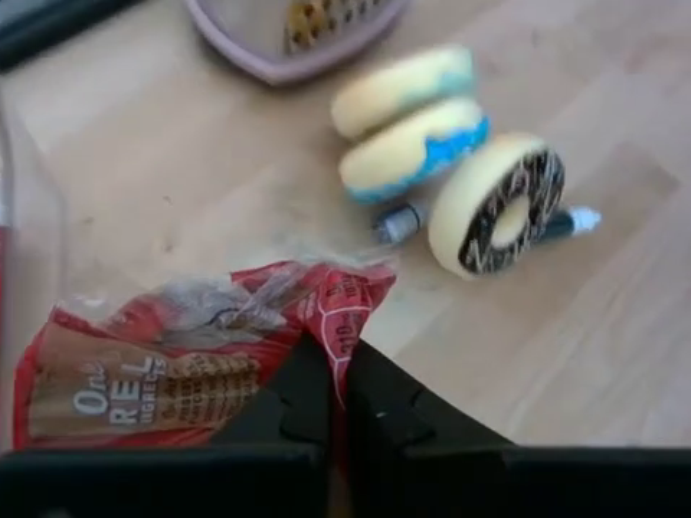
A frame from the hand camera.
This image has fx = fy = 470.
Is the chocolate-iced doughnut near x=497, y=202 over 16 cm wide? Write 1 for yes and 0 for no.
0
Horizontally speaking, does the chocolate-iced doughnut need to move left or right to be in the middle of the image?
Left.
